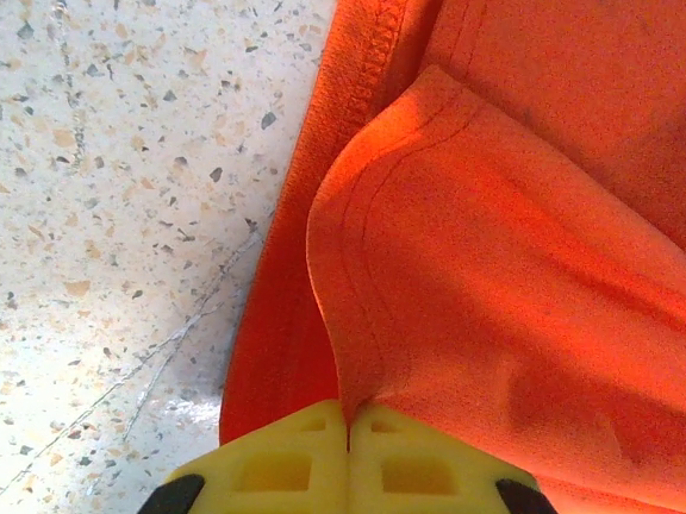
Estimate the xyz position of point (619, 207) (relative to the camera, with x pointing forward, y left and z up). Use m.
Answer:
(0.142, -0.085, 0.015)

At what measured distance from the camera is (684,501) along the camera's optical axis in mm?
177

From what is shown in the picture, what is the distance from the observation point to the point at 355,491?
0.060 m

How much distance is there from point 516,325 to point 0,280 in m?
0.140

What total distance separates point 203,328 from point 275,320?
0.019 m

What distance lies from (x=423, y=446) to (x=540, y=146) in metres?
0.095

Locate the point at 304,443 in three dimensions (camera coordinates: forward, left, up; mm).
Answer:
(72, 6, -29)

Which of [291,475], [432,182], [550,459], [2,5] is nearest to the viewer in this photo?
[291,475]

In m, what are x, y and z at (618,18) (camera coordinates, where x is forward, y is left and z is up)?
(0.137, -0.082, 0.071)

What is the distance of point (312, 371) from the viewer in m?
0.126

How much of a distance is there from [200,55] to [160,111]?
0.053 feet

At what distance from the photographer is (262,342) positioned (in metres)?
0.123

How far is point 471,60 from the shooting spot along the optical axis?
12.7 cm

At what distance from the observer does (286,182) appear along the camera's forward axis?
0.119 meters

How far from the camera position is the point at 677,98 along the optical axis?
14.8cm

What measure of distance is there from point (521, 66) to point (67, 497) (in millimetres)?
171

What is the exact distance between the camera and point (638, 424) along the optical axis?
0.166 meters

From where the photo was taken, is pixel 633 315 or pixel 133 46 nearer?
pixel 133 46

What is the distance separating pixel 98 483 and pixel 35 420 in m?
0.024

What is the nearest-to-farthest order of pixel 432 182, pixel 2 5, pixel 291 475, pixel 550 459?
pixel 291 475 → pixel 2 5 → pixel 432 182 → pixel 550 459

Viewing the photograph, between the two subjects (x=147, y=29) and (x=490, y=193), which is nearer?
(x=147, y=29)

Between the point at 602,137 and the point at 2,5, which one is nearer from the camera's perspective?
the point at 2,5

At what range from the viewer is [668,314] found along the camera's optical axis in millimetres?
163
